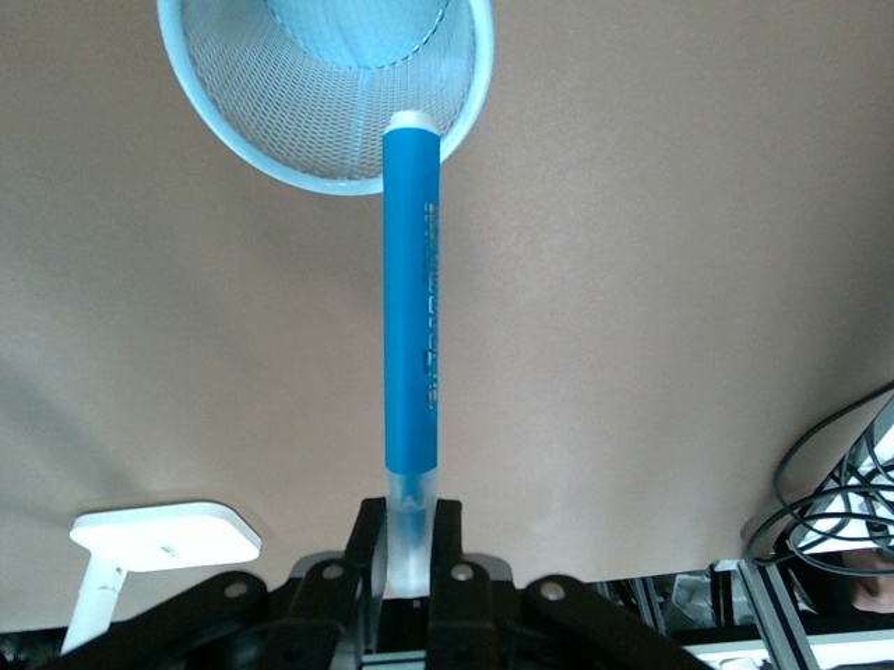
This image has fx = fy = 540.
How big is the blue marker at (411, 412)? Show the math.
Actual size: about 13.3 cm
Edge pixels: (411, 112), (411, 596)
Size in the image = 596 - 112 = 484 px
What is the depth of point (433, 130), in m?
0.137
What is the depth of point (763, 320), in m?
0.380
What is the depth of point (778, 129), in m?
0.275
